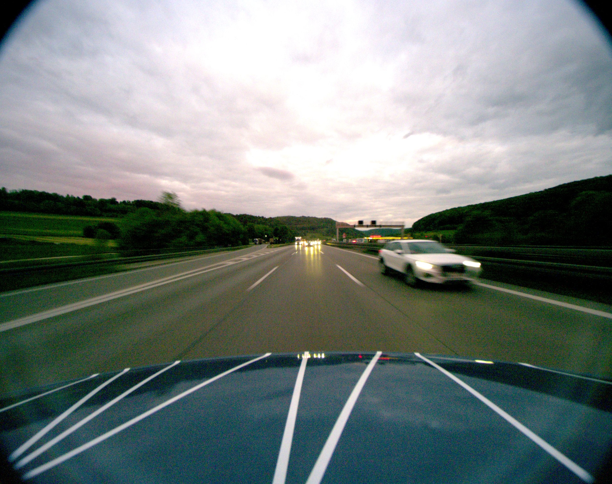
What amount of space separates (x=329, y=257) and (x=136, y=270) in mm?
14642

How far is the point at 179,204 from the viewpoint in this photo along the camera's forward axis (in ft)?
181

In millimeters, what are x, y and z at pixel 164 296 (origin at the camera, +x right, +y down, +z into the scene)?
(-4650, 1700, 7020)

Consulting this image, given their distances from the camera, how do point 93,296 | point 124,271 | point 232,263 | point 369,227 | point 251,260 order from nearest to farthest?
point 93,296, point 124,271, point 232,263, point 251,260, point 369,227

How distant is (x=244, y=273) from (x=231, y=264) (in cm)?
546

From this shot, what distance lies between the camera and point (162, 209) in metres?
52.3

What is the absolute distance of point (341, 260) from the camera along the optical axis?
1736cm

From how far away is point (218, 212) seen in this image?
180 feet

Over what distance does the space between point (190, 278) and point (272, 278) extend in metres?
4.16

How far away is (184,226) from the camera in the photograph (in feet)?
140

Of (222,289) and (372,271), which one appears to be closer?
(222,289)

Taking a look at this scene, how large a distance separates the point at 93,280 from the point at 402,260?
49.4 ft

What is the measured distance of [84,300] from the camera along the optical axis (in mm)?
6746

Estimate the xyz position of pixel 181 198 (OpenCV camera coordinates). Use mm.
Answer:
(-33763, -12296, 57812)

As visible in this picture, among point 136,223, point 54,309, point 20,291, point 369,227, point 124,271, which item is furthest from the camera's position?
point 369,227

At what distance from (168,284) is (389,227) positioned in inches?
2419

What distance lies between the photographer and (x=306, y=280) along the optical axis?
30.0 ft

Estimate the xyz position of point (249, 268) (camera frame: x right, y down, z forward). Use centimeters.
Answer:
(-384, 157, 1431)

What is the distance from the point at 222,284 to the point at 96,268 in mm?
10107

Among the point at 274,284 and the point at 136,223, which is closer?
the point at 274,284

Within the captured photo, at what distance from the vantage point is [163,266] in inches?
653

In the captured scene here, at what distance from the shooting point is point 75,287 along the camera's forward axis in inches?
353

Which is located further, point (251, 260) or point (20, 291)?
point (251, 260)
